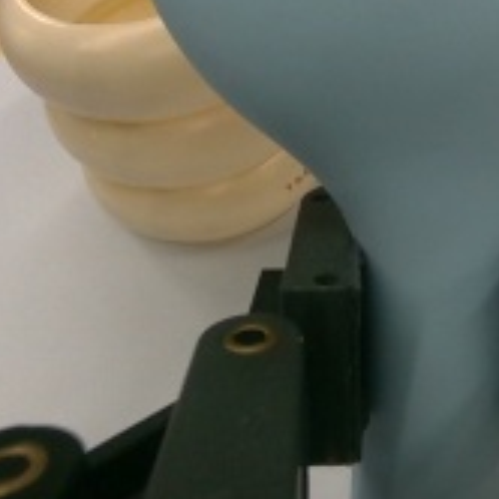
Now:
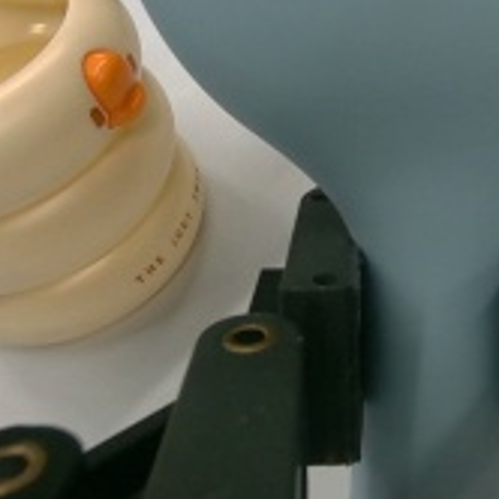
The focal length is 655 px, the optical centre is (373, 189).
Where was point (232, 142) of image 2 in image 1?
hidden
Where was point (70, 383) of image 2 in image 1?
[215, 279]
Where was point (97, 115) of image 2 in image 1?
hidden
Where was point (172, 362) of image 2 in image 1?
hidden
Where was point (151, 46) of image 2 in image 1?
out of view
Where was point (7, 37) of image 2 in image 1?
out of view
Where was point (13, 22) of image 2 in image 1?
out of view
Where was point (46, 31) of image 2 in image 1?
out of view
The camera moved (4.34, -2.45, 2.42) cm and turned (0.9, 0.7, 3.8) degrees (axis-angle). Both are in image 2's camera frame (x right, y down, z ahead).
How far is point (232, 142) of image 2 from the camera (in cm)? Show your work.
Match in image 1: hidden, so can't triangulate
Estimated depth ≈ 28.8 cm
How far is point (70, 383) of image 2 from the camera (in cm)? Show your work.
Match in image 1: (215, 279)
Lens distortion: small
With the camera's turn undone = (215, 279) rotated by (-0.9, -0.7, -3.8) degrees = (213, 300)
Parallax in x = 213 − 70 = 143 px
Pixels from centre = 213 − 373 = -160 px
Depth = (focal length × move right − pixels from centre × move ahead) / parallax = (655 × 4.34 − (-160) × 2.42) / 143 = (2842.7 − (-387.2)) / 143 = 3229.9 / 143 = 22.6 cm
